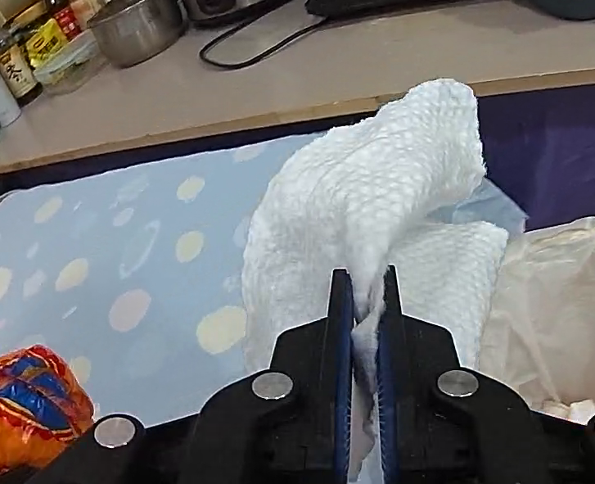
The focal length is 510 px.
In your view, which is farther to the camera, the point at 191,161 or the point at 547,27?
the point at 191,161

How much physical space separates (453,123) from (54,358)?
180mm

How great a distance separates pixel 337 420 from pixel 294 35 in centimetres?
66.5

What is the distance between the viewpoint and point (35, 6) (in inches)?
40.55

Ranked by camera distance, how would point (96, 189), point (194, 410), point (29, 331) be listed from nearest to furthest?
point (194, 410), point (29, 331), point (96, 189)

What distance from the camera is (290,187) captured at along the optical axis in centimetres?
14.5

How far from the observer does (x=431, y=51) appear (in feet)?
1.699

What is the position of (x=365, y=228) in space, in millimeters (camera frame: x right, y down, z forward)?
(16, -3, 120)

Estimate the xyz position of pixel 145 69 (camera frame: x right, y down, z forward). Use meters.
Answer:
(-0.276, -0.293, 0.831)

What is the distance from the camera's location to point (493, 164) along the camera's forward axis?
2.005 ft

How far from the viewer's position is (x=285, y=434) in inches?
3.08

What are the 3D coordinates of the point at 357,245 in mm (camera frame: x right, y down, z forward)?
(14, 1, 119)

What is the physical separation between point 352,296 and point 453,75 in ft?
1.378

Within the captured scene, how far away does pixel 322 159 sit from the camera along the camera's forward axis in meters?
0.145

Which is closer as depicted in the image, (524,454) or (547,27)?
(524,454)

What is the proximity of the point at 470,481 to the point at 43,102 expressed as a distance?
3.623 ft

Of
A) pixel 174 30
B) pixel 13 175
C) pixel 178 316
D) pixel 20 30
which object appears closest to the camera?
pixel 178 316

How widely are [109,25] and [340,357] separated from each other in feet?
2.976

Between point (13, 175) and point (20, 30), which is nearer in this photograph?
point (13, 175)

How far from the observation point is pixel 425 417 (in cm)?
7.9

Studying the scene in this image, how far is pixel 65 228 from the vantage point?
23.29 inches

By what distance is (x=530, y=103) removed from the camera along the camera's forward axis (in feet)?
1.767

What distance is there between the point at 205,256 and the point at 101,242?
15.8cm
